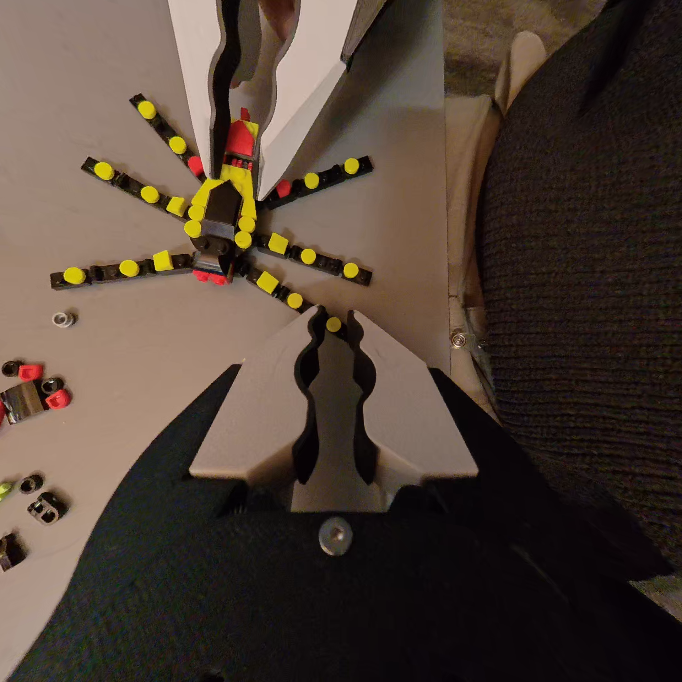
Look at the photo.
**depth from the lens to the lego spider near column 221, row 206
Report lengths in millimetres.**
139 mm

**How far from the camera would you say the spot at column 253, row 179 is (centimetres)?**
13.8 cm

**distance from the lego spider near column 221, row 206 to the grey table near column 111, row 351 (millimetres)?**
92 mm

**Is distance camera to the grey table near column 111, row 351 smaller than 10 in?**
yes

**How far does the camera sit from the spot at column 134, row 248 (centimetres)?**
15.3 cm

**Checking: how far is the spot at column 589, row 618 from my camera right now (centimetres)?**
4.4 cm

